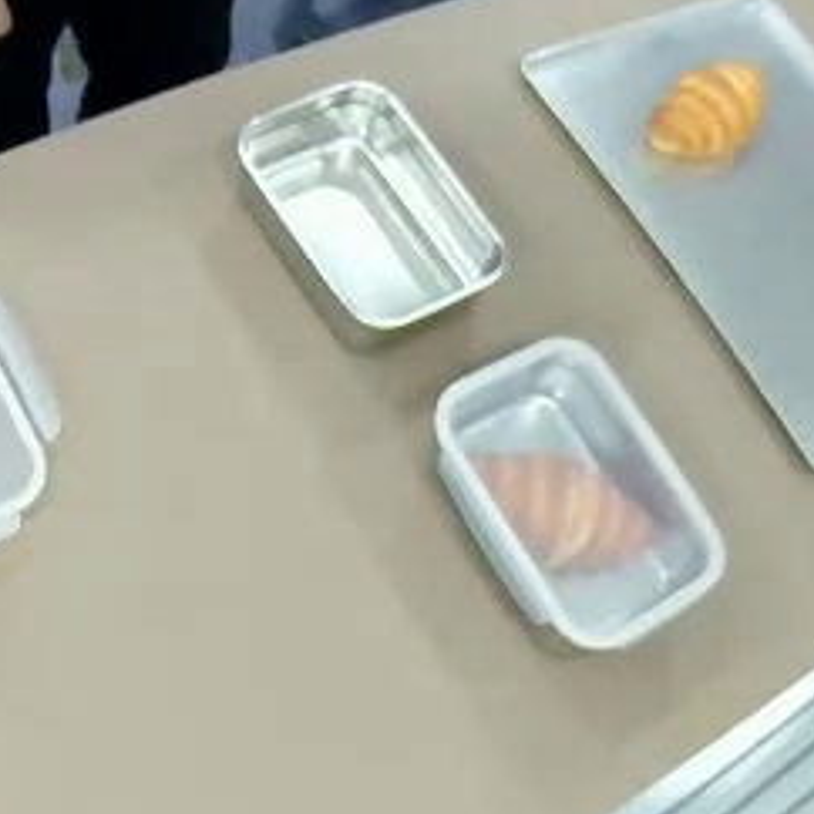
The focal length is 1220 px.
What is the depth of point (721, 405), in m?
0.841
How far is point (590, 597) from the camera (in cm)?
77.2
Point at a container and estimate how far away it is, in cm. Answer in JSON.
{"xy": [388, 240], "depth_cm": 84.9}
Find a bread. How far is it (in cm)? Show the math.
Location: (566, 512)
Edges: (511, 456), (618, 563)
Apparent size = √((618 − 511)² + (563 − 456)²) = 151 px
True size ≈ 10.0 cm
Distance = focal length × true size ÷ apparent size = 1220 × 10.0 ÷ 151 = 80.8 cm
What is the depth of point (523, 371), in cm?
77.3
